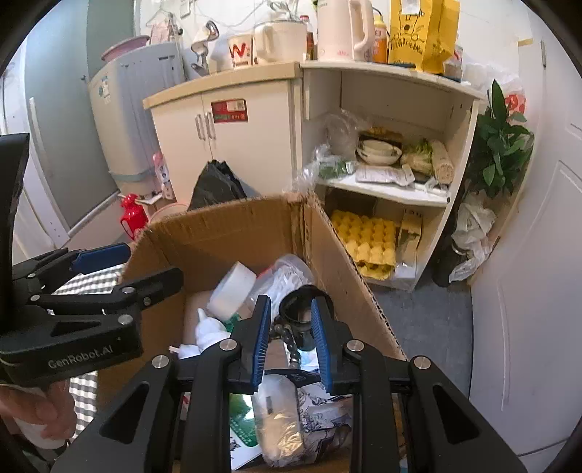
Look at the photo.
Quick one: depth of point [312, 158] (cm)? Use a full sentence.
The camera sees point [312, 158] at a depth of 66.4 cm.
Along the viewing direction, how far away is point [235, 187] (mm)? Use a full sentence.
Seen from the camera, point [235, 187] lies at a depth of 685 mm.
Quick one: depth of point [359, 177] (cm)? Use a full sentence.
The camera is separated from point [359, 177] by 65.5 cm.
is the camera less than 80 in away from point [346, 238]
Yes.
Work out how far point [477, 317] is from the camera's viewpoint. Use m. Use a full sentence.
Along the camera's viewing axis, point [477, 317] is 0.656 m out.
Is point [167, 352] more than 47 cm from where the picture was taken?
No.
